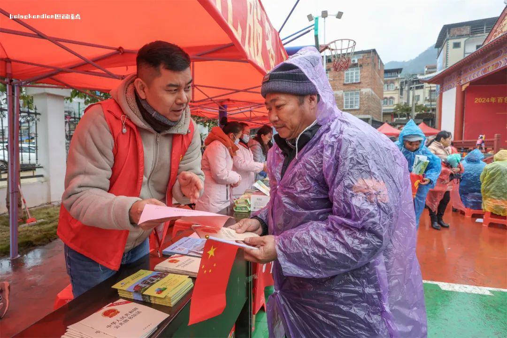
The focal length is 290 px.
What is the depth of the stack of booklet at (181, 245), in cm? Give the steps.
Endpoints: (163, 249), (203, 251)
Real size ≈ 25.4 cm
Apparent size = √((203 - 163)² + (251 - 249)²) = 40 px
Depth = focal length · real size / apparent size = 290 · 25.4 / 40 = 184.2 cm
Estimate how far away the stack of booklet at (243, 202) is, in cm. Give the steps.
Endpoints: (244, 194), (244, 212)
Real size ≈ 18.5 cm
Apparent size = 212 - 194 = 18 px
Depth = focal length · real size / apparent size = 290 · 18.5 / 18 = 298.1 cm
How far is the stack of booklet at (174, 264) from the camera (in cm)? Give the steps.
Endpoints: (155, 265), (197, 272)
Real size ≈ 23.2 cm
Apparent size = √((197 - 155)² + (272 - 265)²) = 43 px
Depth = focal length · real size / apparent size = 290 · 23.2 / 43 = 156.5 cm
